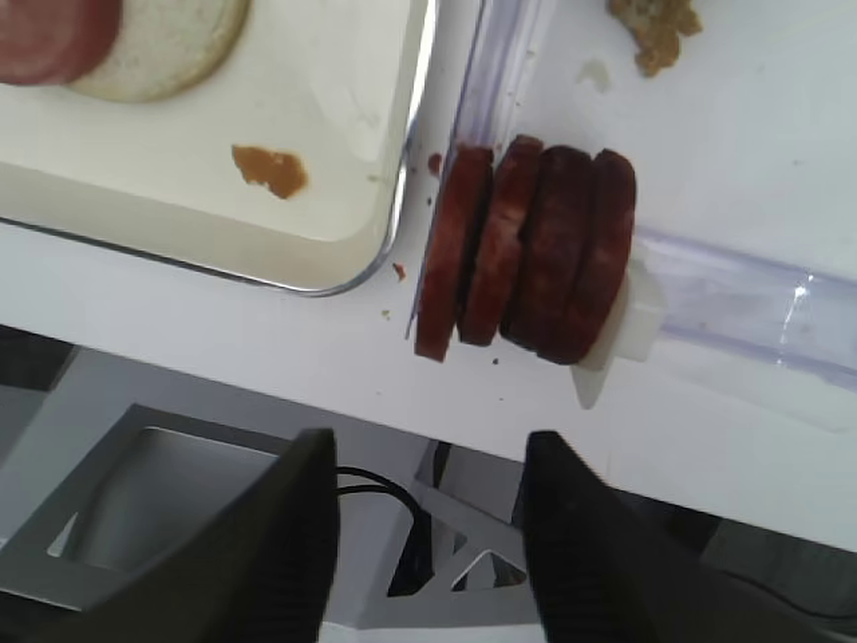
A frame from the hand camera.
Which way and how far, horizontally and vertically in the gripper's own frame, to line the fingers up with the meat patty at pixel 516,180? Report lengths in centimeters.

2.1 cm to the right / 4.3 cm up

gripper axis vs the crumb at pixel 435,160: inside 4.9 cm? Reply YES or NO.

YES

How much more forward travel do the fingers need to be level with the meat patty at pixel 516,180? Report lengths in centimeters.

Approximately 6.2 cm

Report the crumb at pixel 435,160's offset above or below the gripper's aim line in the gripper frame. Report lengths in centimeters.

3.9 cm up

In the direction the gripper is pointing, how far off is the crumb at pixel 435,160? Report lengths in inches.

Approximately 4.6 in

